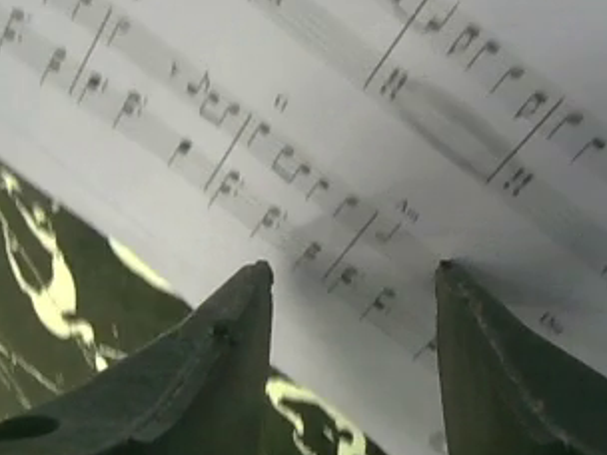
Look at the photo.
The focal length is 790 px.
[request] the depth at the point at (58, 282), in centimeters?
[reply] The camera is 20.1 centimeters from the point at (58, 282).
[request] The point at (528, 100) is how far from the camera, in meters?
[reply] It's 0.126 meters away.
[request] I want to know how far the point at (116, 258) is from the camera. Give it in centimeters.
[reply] 18.8 centimeters from the camera.
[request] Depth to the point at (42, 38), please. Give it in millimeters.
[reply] Maybe 164 millimeters.
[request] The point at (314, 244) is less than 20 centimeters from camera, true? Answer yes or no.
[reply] yes
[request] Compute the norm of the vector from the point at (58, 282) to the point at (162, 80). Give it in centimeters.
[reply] I'd say 7.1 centimeters.
